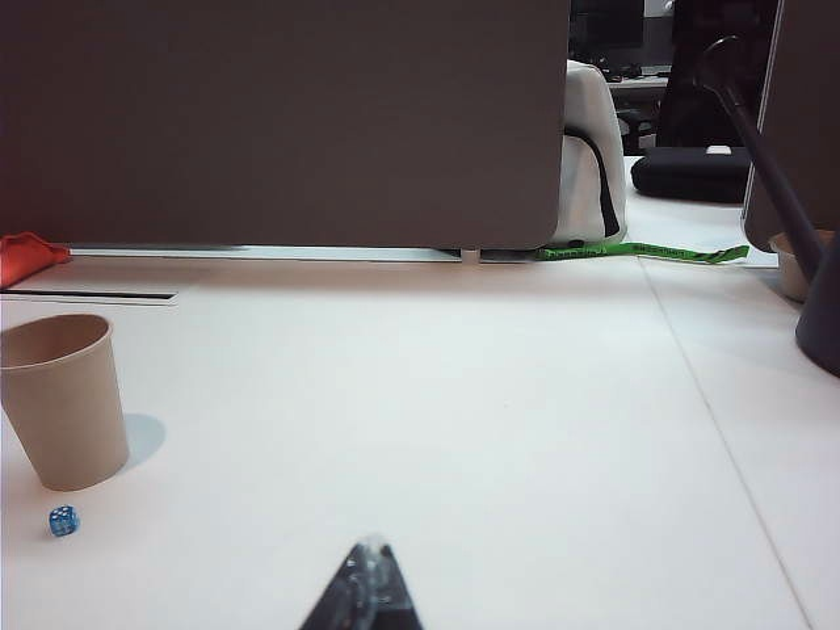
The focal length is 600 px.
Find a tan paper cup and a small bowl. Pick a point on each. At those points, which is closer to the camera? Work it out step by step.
Tan paper cup: pixel (62, 407), depth ≈ 34.6 cm
Small bowl: pixel (794, 285), depth ≈ 58.4 cm
Compare the depths: 34.6 < 58.4
Closer to the camera: tan paper cup
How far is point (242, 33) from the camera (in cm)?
63.6
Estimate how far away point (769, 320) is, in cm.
55.0
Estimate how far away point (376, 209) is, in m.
0.700
